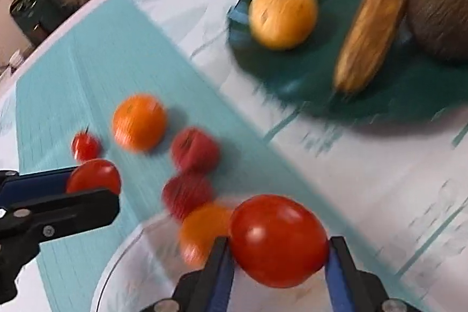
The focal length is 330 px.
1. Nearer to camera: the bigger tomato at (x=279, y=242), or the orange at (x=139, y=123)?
bigger tomato
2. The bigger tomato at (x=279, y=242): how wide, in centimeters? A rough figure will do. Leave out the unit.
3
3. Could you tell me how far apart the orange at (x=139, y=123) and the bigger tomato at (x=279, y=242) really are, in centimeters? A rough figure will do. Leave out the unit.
17
